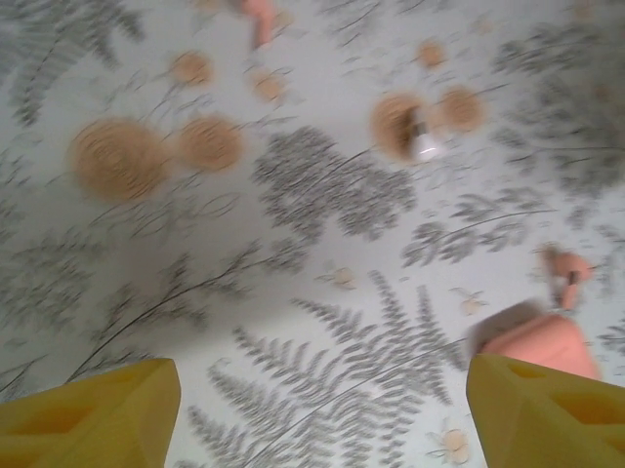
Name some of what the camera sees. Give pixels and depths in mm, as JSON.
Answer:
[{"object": "patterned table", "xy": [293, 245], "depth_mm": 185}, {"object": "white earbud", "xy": [425, 144], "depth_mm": 201}, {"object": "coral case", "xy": [542, 343], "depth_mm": 190}, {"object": "coral earbud", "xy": [565, 273], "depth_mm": 214}]

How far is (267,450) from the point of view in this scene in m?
0.165

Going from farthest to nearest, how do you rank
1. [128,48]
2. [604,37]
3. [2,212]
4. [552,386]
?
[604,37] → [128,48] → [2,212] → [552,386]

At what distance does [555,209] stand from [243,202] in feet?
0.619

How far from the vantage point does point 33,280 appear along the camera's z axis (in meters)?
0.153

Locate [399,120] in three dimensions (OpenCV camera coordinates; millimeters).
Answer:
(47, -64, 213)

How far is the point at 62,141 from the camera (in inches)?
6.50

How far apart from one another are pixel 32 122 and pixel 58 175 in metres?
0.026

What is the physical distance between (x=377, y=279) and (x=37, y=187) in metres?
0.159

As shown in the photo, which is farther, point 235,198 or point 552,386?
point 235,198

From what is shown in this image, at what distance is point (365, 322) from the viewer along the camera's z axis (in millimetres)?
187

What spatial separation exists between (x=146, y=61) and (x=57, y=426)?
167 mm

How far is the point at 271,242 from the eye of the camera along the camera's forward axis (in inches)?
7.17

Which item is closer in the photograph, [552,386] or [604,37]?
[552,386]

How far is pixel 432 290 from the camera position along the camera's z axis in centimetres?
20.0

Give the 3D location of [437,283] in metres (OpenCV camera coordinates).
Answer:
(0.065, 0.026, 0.202)

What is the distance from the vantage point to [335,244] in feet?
0.625

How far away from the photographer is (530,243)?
0.731ft
